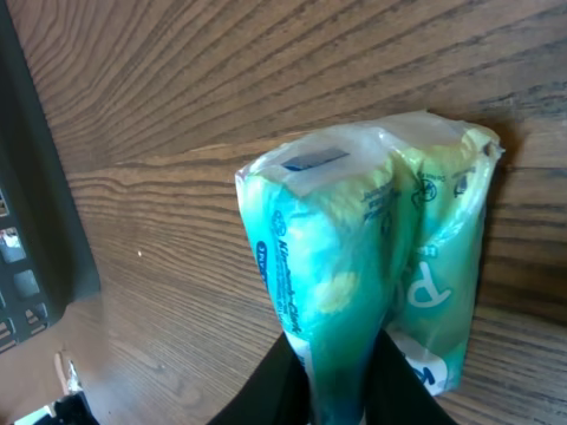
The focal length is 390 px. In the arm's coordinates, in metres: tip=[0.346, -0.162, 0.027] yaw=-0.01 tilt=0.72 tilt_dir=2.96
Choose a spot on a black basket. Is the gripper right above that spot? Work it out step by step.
Black basket: at (26, 270)
Spot straight below the gripper: (401, 297)
Gap right in the image ≈ -0.310 m
Gap up in the image ≈ -0.084 m, after correcting for the viewing angle (in raw pixels, the point is above the landing spot)
Image right, in the arm's axes = (cos(yaw), sin(yaw)) = (cos(-0.01), sin(-0.01)) = (1.000, -0.010)
Image up, in the arm's axes = (-sin(yaw), cos(yaw)) = (0.010, 1.000)
Move = gap right × image right + gap up × image up = -0.310 × (1.000, -0.010) + (-0.084) × (0.010, 1.000) = (-0.311, -0.081) m
Target = tip + move = (0.346, -0.162) + (-0.311, -0.081) = (0.035, -0.243) m
Length of the move = √((-0.311)² + (-0.081)²) = 0.321 m
Lined up (within 0.02 m)? 0.321 ≥ 0.02, so no
